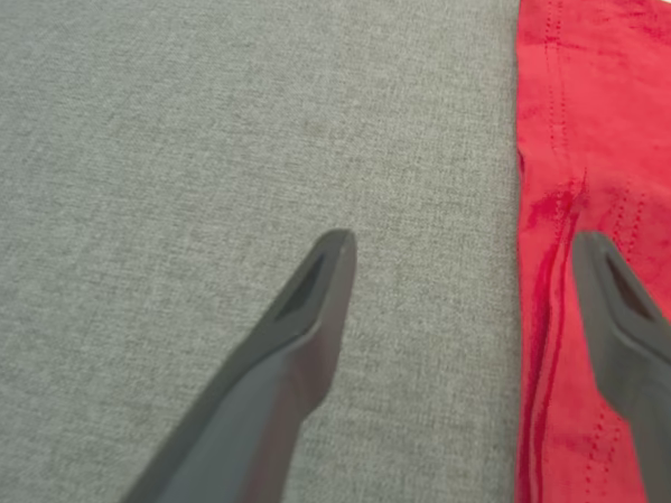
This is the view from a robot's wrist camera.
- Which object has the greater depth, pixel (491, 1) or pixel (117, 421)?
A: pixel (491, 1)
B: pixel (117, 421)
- A
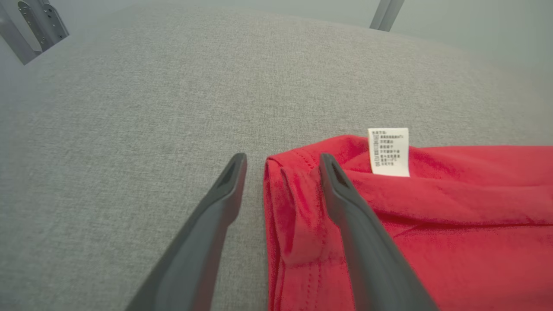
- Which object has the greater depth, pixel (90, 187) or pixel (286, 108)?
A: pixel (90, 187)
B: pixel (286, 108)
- B
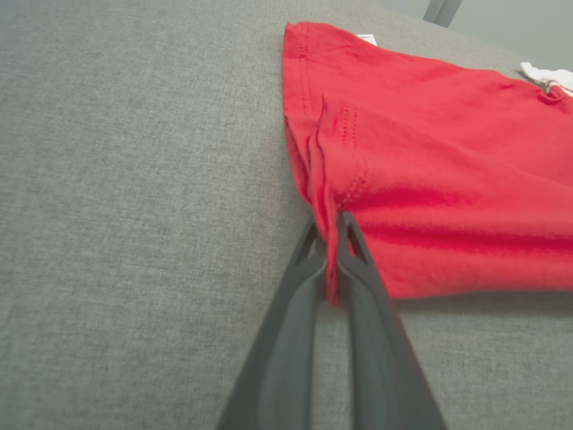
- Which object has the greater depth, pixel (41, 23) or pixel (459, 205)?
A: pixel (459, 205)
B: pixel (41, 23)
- B
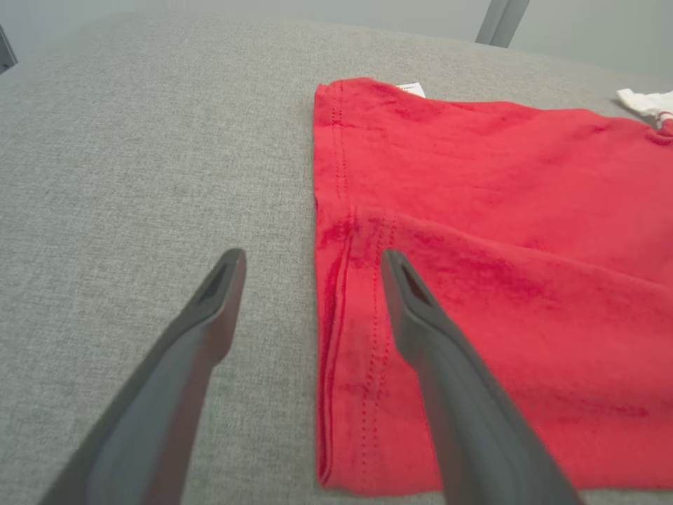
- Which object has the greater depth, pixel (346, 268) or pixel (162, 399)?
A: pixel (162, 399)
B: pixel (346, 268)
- B
